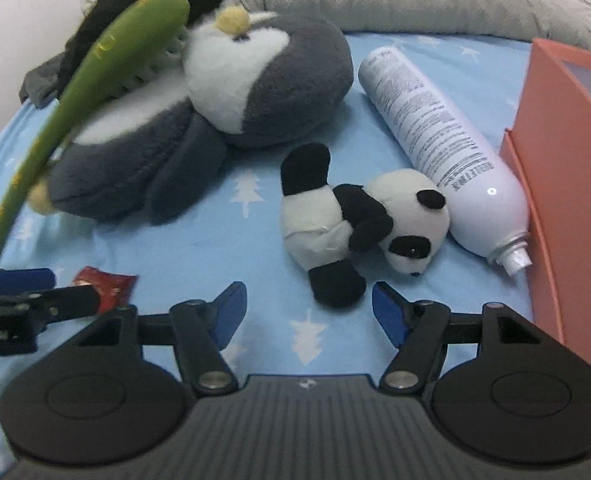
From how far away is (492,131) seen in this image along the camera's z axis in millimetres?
242

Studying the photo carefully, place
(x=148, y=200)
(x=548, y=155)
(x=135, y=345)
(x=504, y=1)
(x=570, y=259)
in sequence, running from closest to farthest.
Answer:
(x=135, y=345) < (x=570, y=259) < (x=548, y=155) < (x=148, y=200) < (x=504, y=1)

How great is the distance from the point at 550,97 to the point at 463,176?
81 millimetres

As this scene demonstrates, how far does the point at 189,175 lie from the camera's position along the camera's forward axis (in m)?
0.240

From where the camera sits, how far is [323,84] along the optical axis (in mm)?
221

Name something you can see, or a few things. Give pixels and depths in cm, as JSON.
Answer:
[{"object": "spray bottle", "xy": [437, 145], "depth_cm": 19.3}, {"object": "penguin plush", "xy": [227, 106], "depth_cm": 21.7}, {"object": "panda plush", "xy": [360, 222], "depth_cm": 17.9}, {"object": "packet", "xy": [107, 286], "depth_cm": 20.5}]

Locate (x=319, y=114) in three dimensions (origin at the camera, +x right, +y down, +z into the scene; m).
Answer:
(0.019, -0.100, 0.240)

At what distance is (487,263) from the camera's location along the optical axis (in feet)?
0.603

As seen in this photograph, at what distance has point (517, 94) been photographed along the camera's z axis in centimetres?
26.4

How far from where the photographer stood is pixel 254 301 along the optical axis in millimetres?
205

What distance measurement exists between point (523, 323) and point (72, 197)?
29.4 cm

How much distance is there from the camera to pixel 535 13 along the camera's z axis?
27.6 centimetres

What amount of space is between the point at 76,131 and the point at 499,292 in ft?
1.121

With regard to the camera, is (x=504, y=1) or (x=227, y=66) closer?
(x=227, y=66)

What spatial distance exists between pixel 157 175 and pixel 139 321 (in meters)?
0.176

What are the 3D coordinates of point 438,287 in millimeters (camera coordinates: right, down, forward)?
(90, 32, 186)

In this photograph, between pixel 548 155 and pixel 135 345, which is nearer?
pixel 135 345

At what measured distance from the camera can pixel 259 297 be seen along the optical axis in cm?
20.7
